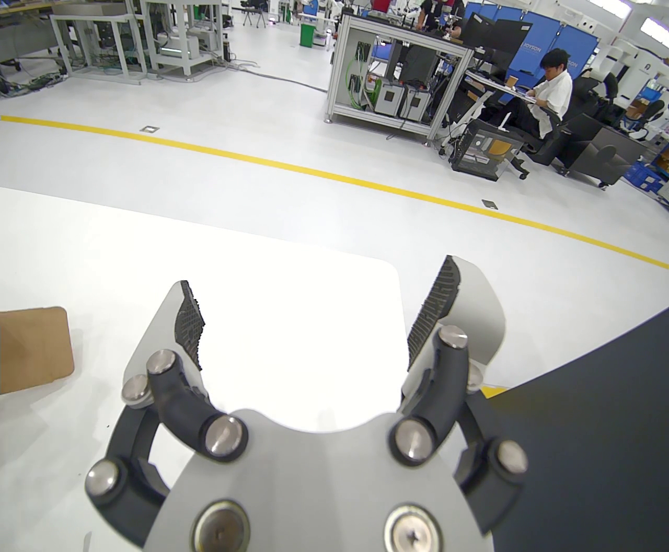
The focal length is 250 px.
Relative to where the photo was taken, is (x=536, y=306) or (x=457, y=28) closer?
(x=536, y=306)

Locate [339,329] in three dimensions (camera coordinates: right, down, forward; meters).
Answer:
(0.013, 0.083, 0.345)

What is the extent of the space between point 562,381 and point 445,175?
200.4cm

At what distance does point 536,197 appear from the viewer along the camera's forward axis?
7.504 feet

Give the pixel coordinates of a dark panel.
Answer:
(600, 418)

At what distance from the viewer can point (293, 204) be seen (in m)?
1.595

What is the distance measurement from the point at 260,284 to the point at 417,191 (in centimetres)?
186.3

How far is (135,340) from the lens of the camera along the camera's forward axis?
0.292m

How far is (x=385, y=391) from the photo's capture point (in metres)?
0.299

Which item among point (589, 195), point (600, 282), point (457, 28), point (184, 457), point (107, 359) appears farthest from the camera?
point (589, 195)

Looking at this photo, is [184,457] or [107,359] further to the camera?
[107,359]

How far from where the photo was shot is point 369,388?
0.298m

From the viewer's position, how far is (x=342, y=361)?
1.035ft

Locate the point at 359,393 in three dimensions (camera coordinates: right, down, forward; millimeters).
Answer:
(34, 146, 292)

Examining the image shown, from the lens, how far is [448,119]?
2.532 meters

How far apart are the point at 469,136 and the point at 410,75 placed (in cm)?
107.6

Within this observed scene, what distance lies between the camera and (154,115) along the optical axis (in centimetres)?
214.6

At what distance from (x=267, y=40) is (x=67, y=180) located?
5637 mm
